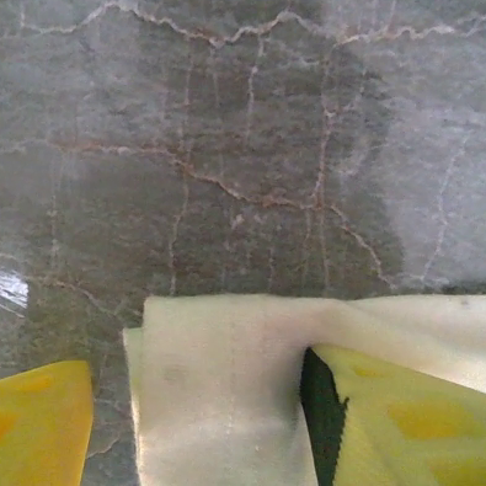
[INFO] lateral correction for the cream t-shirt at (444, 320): right 1.8in
